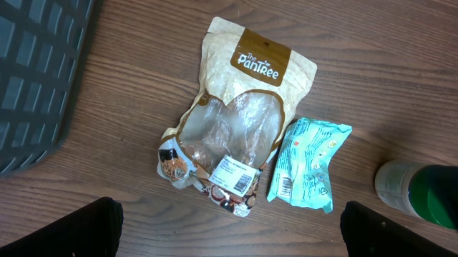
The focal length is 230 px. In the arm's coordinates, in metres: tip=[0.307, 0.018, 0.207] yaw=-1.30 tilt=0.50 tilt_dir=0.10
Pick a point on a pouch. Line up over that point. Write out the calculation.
Pouch: at (243, 122)
Where the gripper would land: (214, 162)
Gap right in the image: about 0.034 m
Gap up in the image: about 0.049 m
Image right, in the arm's axes = (cos(yaw), sin(yaw)) = (cos(-1.30), sin(-1.30)) = (0.267, -0.964)
Image up, in the arm's axes = (-sin(yaw), cos(yaw)) = (0.964, 0.267)
Move = gap right * image right + gap up * image up = 0.034 * (0.267, -0.964) + 0.049 * (0.964, 0.267) = (0.056, -0.020) m
Goal = tip + move = (0.307, 0.018) + (0.056, -0.020) = (0.363, -0.002) m
Length of the move = sqrt(0.056^2 + (-0.020)^2) = 0.059 m
Lined up to begin with (within 0.02 m)? 0.059 >= 0.02, so no
